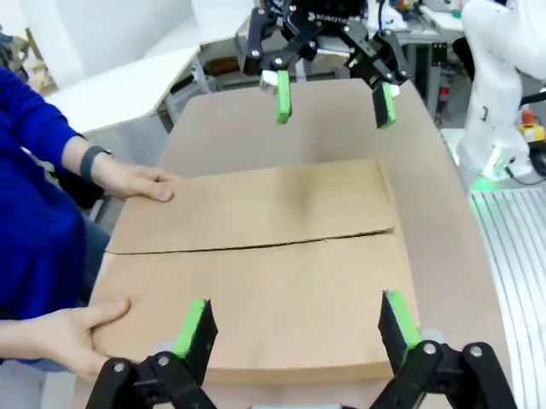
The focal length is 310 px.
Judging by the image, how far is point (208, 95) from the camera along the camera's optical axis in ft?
2.618

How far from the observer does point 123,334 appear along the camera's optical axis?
0.279 m

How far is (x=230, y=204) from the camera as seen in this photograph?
1.209 feet

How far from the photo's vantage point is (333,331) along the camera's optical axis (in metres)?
0.251

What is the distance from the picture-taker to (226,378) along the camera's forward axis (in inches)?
11.03

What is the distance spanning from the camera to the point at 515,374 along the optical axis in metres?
0.348

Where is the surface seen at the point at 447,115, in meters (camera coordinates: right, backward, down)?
(1.227, -1.880, -0.660)

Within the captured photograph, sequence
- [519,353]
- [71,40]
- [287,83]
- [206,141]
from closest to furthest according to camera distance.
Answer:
1. [287,83]
2. [519,353]
3. [206,141]
4. [71,40]

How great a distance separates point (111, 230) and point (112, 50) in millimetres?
1133

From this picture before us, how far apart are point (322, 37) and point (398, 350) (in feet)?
0.802

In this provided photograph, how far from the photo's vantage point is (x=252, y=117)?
2.222ft

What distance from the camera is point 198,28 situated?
167.4 centimetres

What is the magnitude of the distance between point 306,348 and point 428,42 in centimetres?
163.9

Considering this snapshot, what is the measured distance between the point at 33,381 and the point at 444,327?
5.920 ft

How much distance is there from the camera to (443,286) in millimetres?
354

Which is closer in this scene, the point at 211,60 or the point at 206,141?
the point at 206,141

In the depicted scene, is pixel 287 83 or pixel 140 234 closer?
pixel 287 83

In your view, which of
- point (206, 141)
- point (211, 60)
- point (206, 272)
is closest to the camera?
point (206, 272)

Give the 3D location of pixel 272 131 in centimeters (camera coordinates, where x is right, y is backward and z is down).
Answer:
(-0.1, -62.6, -16.0)

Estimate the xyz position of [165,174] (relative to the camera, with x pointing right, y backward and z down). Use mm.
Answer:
(-156, -432, -51)

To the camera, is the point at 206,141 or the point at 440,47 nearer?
the point at 206,141

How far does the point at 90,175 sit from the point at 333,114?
19.09 inches

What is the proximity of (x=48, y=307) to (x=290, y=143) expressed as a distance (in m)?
0.532
